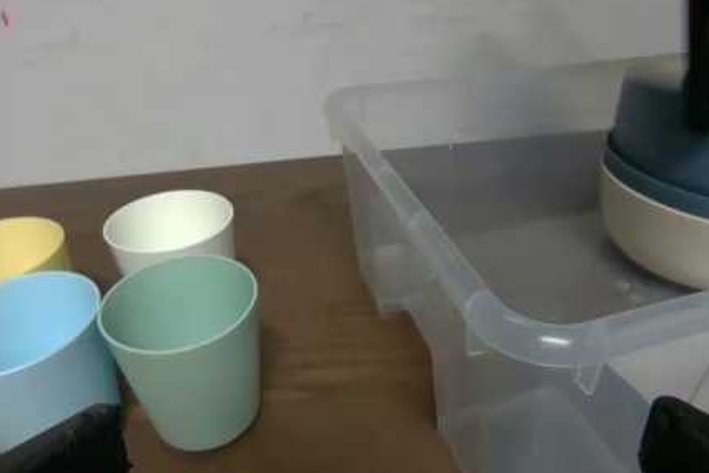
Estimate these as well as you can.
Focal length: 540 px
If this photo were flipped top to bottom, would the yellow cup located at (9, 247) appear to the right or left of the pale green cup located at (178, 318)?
left

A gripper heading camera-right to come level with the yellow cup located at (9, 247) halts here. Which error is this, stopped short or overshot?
overshot

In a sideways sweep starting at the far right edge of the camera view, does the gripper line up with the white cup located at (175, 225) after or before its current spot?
after

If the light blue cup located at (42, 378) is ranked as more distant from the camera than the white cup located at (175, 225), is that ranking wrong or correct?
wrong

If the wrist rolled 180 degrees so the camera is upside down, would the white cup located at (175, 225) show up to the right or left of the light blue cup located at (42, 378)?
left

